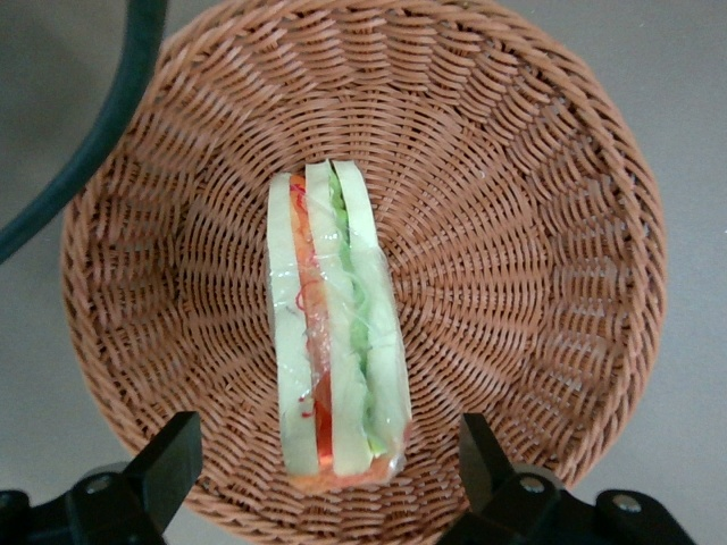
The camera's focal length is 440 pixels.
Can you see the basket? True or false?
true
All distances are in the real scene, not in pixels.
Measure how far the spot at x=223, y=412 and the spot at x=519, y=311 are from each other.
0.185 metres
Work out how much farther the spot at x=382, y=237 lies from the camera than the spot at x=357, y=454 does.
0.089 metres
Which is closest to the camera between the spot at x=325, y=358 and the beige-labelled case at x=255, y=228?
no beige-labelled case in view
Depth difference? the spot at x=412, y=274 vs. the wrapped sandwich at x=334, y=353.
0.084 metres
